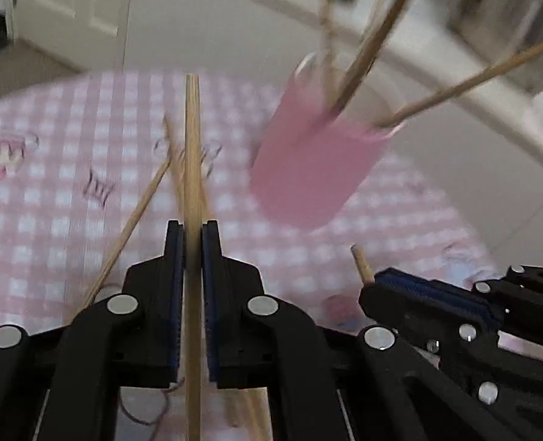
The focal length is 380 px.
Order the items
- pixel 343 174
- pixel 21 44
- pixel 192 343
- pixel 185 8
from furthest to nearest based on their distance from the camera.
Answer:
pixel 21 44 > pixel 185 8 > pixel 343 174 > pixel 192 343

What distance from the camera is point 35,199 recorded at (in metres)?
0.229

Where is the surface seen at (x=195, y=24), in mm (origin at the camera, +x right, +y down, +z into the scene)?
(-104, -282, 482)

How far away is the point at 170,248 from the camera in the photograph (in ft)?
0.337

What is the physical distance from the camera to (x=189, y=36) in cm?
50.0

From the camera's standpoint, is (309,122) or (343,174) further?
(343,174)

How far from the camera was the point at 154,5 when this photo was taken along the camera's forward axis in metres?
0.476

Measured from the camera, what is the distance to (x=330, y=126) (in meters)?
0.214

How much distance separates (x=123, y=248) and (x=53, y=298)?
5.9 cm

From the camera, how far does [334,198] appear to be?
268 millimetres

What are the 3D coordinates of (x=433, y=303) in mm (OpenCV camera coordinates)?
(63, 34, 134)

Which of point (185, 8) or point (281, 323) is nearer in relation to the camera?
point (281, 323)

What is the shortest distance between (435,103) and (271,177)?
0.412 feet

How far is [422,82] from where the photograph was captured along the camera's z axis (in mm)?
446

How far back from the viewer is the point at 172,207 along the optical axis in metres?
0.269

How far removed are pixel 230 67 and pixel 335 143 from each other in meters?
0.358

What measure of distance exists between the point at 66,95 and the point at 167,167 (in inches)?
4.85

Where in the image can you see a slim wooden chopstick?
(191, 153)
